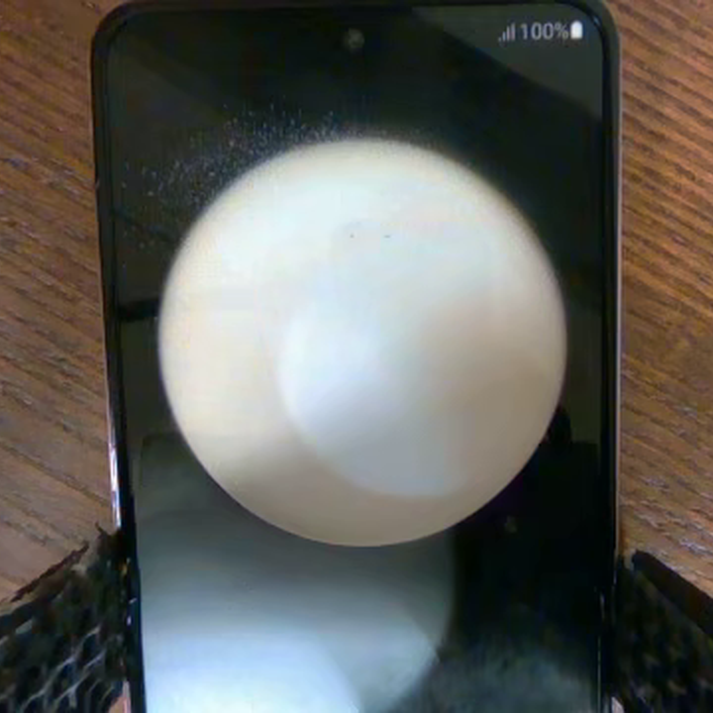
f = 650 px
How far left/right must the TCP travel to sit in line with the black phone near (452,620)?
right 0.011m
